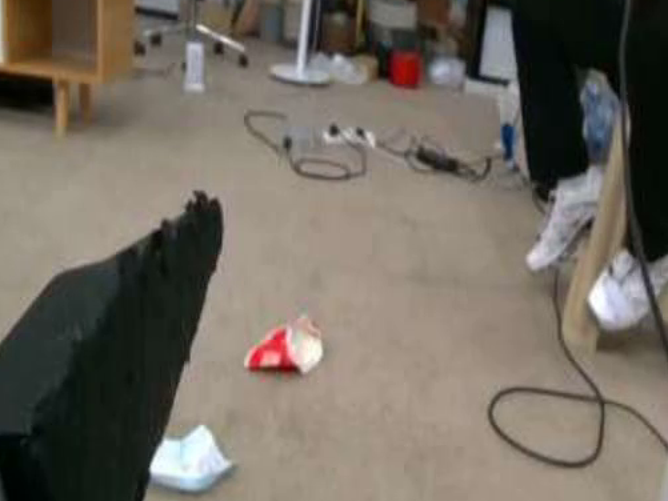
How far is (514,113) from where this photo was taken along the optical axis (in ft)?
8.170

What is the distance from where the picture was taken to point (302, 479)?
39.30 inches

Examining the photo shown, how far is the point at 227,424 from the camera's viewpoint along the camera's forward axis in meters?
1.091

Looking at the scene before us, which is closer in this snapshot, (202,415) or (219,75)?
(202,415)

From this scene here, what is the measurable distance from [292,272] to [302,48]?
217.6 centimetres

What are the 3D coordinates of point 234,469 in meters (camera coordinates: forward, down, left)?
(1.004, 0.242, 0.141)

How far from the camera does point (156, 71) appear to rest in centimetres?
327.2

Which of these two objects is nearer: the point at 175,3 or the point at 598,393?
the point at 598,393

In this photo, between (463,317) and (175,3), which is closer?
(463,317)

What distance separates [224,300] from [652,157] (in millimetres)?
897

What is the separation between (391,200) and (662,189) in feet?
3.550

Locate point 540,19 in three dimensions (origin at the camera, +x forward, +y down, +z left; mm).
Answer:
(1463, -410, -488)

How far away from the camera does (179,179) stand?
2051 mm

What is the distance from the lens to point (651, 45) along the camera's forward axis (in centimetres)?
107.0

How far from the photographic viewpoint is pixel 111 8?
2.243 meters

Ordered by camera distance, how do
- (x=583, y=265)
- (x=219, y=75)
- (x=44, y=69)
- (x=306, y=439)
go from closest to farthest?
(x=306, y=439) < (x=583, y=265) < (x=44, y=69) < (x=219, y=75)

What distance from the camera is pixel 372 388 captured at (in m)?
1.214

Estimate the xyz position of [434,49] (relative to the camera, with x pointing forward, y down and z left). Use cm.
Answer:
(441.1, -104.2, -70.2)

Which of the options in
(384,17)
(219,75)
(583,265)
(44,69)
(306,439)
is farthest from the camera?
(384,17)

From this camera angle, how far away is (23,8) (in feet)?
7.368

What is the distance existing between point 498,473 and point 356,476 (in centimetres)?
23.2

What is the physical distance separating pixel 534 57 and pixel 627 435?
2.297 feet

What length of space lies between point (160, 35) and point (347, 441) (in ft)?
10.671
